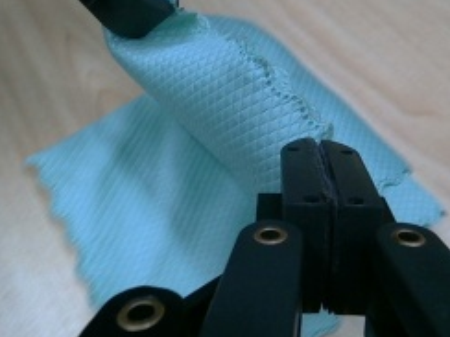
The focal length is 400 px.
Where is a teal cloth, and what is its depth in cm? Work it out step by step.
Pixel: (155, 179)
Edge pixels: (50, 190), (346, 105)
Size in pixels = sqrt((346 - 50)^2 + (190 - 105)^2) = 308 px
True size ≈ 13.9 cm
Depth = focal length * true size / size in pixels = 400 * 13.9 / 308 = 18.1 cm
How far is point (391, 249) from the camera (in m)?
0.067
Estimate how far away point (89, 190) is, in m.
0.169
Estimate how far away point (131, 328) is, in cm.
5.2
